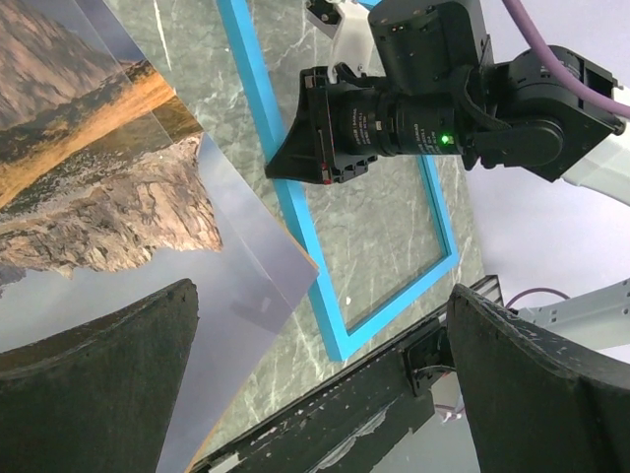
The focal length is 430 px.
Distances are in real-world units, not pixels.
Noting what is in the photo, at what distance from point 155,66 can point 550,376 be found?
1.278ft

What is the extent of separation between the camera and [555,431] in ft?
0.236

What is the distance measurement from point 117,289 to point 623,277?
796mm

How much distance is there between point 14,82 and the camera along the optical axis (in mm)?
291

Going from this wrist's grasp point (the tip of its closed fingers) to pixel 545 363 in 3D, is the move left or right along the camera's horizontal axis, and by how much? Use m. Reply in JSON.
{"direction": "right", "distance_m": 0.041}

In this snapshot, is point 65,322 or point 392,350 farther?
point 392,350

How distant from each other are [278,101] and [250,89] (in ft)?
0.148

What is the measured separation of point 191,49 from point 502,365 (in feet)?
1.315

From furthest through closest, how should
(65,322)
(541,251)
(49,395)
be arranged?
(541,251) → (65,322) → (49,395)

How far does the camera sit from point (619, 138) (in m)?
0.267

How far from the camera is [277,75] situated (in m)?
0.479

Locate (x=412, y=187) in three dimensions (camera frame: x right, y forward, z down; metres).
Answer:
(0.156, 0.666, -0.077)

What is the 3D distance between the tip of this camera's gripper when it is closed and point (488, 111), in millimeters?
212

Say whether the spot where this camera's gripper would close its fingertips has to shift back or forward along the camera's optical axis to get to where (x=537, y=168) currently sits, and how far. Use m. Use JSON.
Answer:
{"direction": "forward", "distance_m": 0.147}

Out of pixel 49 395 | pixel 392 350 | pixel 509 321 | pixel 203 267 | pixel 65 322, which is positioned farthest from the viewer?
pixel 392 350

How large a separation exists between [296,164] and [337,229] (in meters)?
0.126

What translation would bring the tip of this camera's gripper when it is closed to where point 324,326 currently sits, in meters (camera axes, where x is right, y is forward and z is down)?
(0.009, 0.317, 0.080)

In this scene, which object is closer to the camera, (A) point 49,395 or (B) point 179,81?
(A) point 49,395

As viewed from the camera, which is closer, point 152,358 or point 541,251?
point 152,358

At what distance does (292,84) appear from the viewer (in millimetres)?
495

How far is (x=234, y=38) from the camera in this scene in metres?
0.430

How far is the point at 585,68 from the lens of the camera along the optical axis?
0.283 metres

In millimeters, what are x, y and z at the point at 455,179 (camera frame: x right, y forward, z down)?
(265, 786, -106)

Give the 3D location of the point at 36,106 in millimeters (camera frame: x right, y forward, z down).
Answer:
(-189, 299, -88)

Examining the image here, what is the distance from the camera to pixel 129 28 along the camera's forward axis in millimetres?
361

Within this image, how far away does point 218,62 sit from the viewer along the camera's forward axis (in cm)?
42.2

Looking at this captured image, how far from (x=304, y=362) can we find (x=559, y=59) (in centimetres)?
35.3
